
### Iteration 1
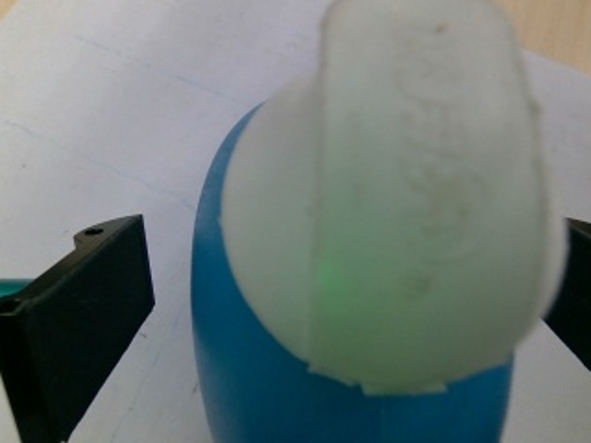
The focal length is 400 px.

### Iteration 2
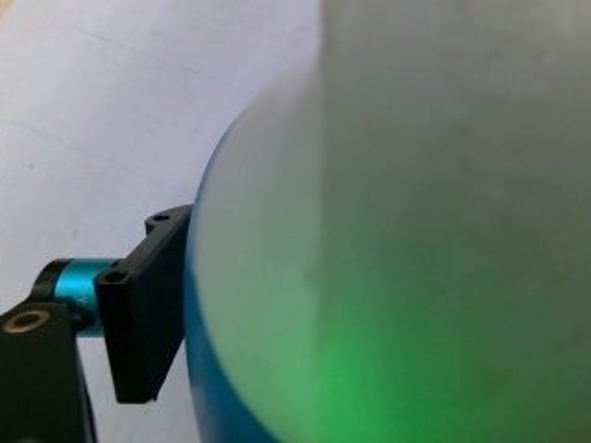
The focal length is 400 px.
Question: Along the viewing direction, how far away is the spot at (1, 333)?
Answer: 0.064 metres

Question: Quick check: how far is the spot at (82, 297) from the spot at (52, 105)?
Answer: 0.210 metres

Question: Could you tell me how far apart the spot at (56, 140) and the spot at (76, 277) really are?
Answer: 0.191 metres

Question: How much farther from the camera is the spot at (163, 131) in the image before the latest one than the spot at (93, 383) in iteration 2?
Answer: 0.045 metres

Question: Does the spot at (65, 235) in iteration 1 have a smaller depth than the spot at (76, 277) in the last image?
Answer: no

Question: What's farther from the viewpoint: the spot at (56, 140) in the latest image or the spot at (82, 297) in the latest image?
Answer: the spot at (56, 140) in the latest image

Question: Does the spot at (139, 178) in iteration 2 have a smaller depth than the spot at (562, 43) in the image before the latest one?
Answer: yes

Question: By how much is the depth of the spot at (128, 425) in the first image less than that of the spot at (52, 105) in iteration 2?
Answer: 0.044 metres

